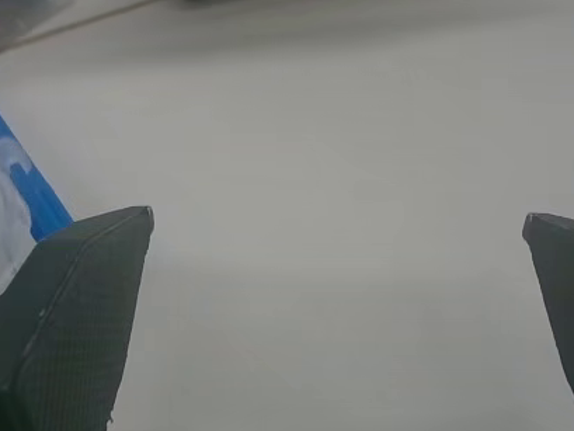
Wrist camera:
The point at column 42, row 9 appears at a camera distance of 28 centimeters.
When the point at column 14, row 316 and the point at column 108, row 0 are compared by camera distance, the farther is the point at column 108, row 0.
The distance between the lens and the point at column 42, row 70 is 26 centimeters.
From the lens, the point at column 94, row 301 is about 8 centimeters away.
